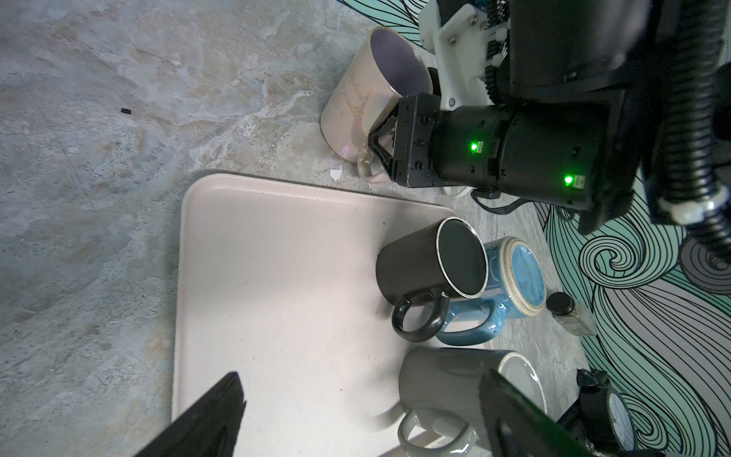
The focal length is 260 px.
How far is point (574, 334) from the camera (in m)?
0.550
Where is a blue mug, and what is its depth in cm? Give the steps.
Pixel: (514, 296)
Edges: (474, 344), (529, 248)
Apparent size = √((529 - 474)² + (344 - 248)²) = 111 px
Actual size ≈ 12.3 cm
Depth = focal length · actual size / apparent size = 260 · 12.3 / 111 = 28.8 cm
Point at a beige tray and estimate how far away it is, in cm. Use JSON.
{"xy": [285, 310], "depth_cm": 24.6}
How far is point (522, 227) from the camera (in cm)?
56.9
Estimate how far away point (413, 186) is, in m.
0.207
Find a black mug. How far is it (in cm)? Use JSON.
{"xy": [432, 265], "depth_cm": 24.9}
